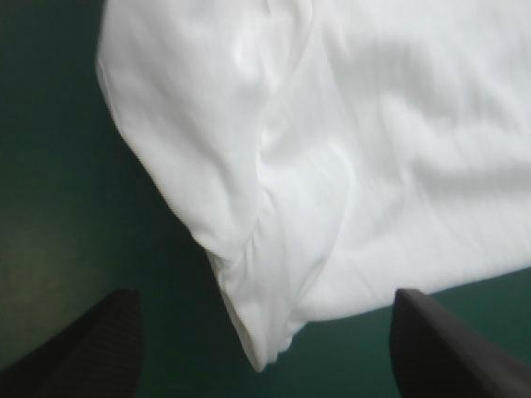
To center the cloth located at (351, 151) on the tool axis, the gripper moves 1.6 inches to the right and 0.6 inches up.
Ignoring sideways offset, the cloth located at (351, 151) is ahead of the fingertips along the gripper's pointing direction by 4.7 inches.
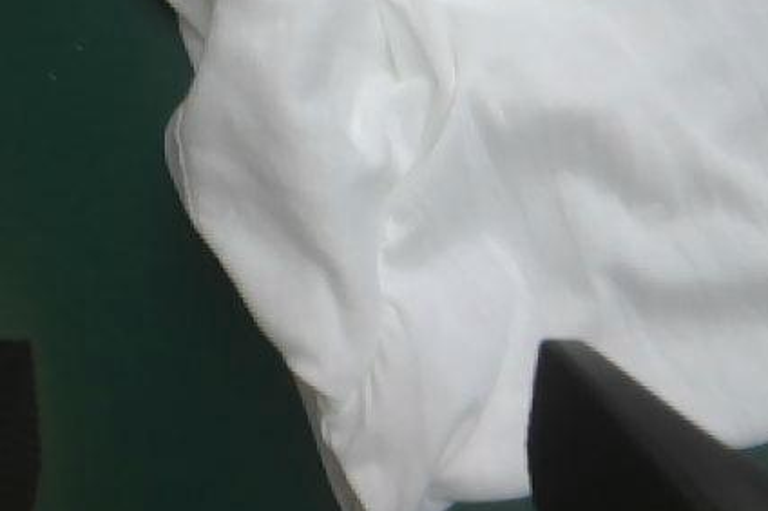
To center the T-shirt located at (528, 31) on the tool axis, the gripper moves 3.3 inches to the right and 0.3 inches up.
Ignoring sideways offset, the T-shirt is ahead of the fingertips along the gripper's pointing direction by 7.9 inches.
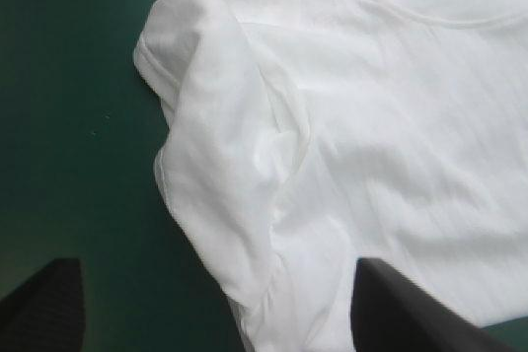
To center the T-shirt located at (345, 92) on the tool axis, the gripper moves 3.3 inches to the right and 0.2 inches up.
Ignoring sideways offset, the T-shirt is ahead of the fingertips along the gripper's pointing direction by 8.1 inches.
